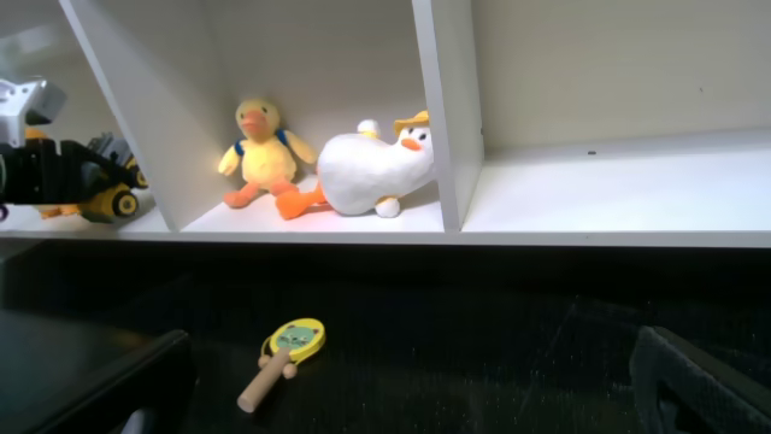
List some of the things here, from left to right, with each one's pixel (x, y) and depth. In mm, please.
1. white shelf: [174, 75]; 434 mm
2. yellow duck plush toy: [269, 165]; 471 mm
3. yellow rattle drum: [296, 340]; 347 mm
4. white duck plush toy: [360, 172]; 350 mm
5. white shelf: [421, 212]; 357 mm
6. white shelf: [710, 185]; 308 mm

